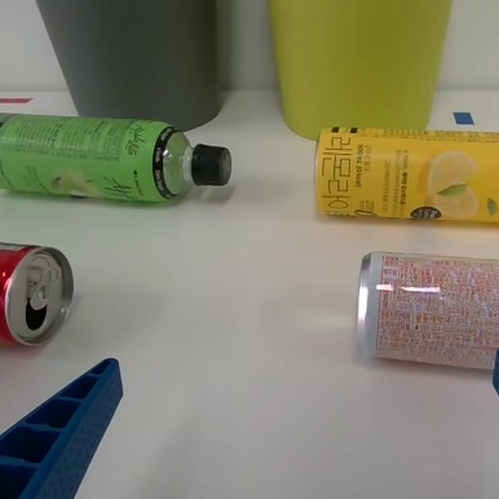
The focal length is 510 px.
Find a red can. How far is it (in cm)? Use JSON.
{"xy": [35, 292], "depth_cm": 26.6}
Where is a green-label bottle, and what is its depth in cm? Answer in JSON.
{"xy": [145, 160], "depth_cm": 37.1}
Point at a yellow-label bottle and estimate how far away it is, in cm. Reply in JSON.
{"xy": [358, 172], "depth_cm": 34.5}
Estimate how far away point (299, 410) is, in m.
0.236
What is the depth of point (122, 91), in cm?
49.9
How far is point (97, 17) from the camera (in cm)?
45.6
